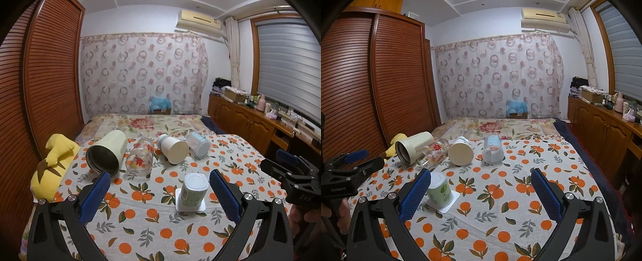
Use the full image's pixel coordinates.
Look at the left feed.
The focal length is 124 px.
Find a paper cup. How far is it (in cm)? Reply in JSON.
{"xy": [173, 149], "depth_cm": 31.7}
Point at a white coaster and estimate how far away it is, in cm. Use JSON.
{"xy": [190, 207], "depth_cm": 21.6}
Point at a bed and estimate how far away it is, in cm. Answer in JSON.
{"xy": [152, 122], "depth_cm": 133.7}
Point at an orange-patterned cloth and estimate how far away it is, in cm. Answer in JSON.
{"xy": [152, 227], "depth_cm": 17.7}
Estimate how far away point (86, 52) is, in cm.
151.3
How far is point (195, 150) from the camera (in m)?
0.36
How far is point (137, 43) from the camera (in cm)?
163.4
